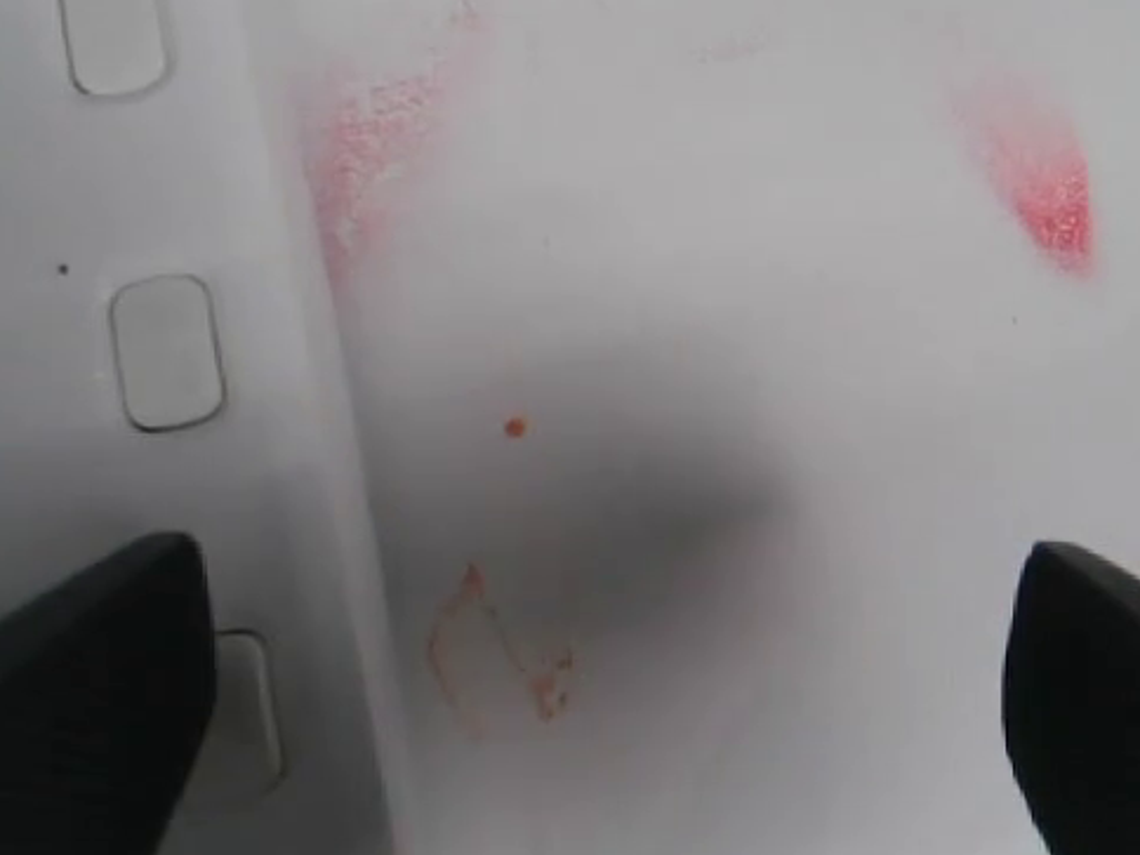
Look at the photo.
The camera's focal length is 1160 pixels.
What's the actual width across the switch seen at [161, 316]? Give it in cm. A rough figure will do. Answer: 1 centimetre.
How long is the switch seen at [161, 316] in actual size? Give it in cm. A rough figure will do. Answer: 2 centimetres.
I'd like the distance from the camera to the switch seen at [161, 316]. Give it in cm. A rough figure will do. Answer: 14 centimetres.
